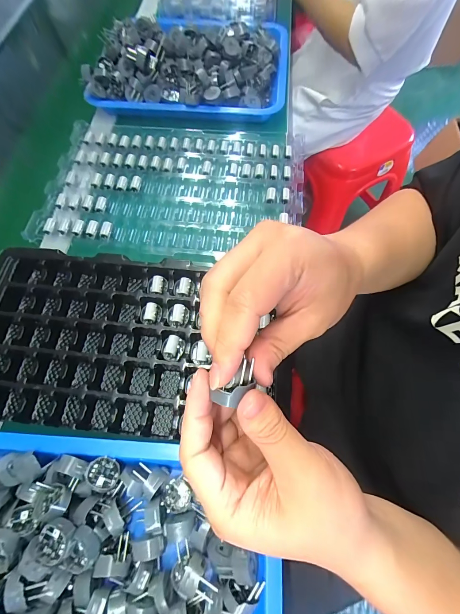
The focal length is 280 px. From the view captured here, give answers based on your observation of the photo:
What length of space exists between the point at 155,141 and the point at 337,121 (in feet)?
1.644

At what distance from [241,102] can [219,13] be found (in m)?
0.284

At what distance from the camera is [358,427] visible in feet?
1.084

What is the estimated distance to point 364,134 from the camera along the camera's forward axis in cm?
77.9

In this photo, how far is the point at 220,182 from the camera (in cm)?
41.3

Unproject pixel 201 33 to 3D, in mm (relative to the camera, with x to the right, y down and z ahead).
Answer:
(-46, -437, 448)

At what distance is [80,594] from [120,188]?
1.459ft

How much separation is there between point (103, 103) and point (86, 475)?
1.718 ft

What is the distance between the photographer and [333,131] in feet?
2.375

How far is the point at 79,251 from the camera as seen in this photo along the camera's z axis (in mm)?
362

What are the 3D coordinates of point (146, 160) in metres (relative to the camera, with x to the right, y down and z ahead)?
(-0.127, -0.222, 0.425)

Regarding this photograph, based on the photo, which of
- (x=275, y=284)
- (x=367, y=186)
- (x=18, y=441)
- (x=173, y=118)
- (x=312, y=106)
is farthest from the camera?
(x=367, y=186)

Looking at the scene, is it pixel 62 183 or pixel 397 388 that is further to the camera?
pixel 62 183

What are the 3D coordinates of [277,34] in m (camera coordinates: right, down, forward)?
(0.088, -0.501, 0.515)

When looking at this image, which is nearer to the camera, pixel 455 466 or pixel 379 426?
pixel 455 466

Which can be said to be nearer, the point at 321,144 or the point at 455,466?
the point at 455,466

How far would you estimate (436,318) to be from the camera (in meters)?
0.252

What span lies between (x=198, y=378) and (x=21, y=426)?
22.6 cm

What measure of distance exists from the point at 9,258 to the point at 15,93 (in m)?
1.276

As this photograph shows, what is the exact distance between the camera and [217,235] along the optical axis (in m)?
0.376

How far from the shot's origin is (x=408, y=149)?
810mm

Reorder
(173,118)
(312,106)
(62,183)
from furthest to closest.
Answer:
(312,106), (173,118), (62,183)

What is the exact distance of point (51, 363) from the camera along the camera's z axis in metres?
0.322
